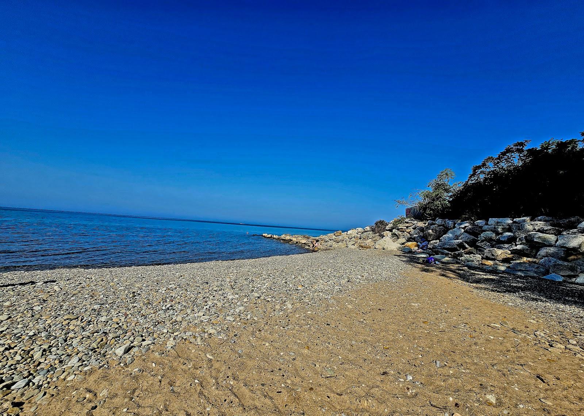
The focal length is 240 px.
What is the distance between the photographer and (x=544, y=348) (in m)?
5.67

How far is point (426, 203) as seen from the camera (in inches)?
1144

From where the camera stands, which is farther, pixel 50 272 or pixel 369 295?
pixel 50 272

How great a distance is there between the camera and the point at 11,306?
7.13 metres

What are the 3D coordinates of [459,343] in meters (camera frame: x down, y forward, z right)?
(3.33, 5.84, 4.13)

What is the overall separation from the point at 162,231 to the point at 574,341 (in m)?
52.7

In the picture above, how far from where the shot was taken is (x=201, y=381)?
436 centimetres

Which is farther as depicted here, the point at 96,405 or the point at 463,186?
the point at 463,186

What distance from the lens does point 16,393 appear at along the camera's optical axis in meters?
3.88

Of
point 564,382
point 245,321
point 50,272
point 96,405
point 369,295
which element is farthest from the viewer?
point 50,272

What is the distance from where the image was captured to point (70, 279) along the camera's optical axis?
1049 centimetres

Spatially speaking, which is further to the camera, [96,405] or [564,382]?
[564,382]

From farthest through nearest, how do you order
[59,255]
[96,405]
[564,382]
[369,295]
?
[59,255]
[369,295]
[564,382]
[96,405]

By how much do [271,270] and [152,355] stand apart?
28.0 ft

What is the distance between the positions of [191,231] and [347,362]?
184 feet

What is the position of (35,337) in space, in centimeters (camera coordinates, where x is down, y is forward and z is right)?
(300, 548, -595)

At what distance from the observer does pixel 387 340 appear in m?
5.94

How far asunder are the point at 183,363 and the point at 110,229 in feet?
163

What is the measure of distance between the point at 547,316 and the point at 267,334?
921 cm

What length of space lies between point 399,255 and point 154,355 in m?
19.7

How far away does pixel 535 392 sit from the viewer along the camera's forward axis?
4184 mm

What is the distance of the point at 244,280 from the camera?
1101 centimetres

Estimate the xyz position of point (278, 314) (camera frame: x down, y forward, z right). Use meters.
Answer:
(3.30, 7.30, -0.41)
